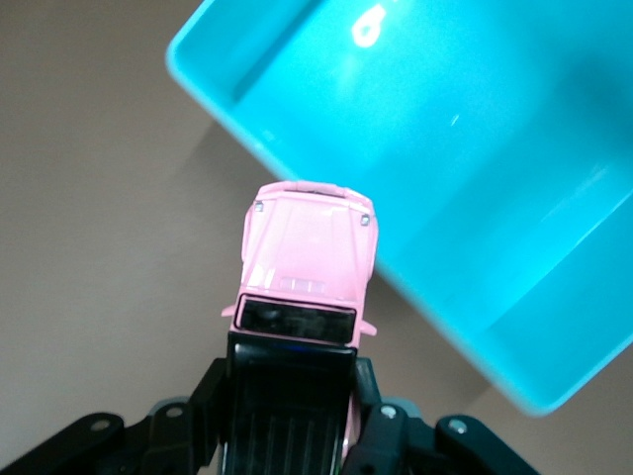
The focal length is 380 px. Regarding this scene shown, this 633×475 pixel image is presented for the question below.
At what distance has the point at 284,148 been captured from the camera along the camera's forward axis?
0.309 m

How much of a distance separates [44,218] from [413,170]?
314mm

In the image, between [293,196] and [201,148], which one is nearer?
[293,196]

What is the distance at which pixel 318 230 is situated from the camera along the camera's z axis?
0.447ft

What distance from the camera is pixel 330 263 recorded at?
0.441ft

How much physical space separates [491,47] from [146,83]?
0.276 m

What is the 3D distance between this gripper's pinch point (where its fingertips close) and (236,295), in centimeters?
18.0

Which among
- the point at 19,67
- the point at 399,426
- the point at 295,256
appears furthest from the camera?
the point at 19,67

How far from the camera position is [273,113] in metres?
0.308

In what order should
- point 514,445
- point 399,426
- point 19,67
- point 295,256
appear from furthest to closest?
1. point 514,445
2. point 19,67
3. point 295,256
4. point 399,426

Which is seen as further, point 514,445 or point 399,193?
point 514,445

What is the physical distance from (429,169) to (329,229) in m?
0.207

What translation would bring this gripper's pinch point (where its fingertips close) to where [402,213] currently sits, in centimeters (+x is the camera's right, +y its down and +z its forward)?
(8.1, -8.1, 15.8)

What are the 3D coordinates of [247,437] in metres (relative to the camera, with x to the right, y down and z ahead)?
(-0.024, 0.068, 0.129)

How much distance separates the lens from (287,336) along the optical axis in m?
0.128

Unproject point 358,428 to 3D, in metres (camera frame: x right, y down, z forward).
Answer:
(0.013, 0.062, 0.124)

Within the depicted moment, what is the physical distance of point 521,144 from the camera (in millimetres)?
313

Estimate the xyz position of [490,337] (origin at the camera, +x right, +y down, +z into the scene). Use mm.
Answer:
(148, 86, 330)

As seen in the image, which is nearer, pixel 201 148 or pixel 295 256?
pixel 295 256

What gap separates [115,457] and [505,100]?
13.28 inches

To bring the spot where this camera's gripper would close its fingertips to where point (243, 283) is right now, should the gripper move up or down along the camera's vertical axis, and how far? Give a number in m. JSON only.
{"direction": "up", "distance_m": 0.044}

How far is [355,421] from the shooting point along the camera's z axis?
127 millimetres

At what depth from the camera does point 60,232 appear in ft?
1.062

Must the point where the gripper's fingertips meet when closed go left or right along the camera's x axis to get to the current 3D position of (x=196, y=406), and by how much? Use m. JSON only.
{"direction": "left", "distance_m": 0.028}

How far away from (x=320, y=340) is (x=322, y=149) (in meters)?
0.213

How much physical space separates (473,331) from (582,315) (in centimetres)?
8.8

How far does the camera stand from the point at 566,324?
0.280m
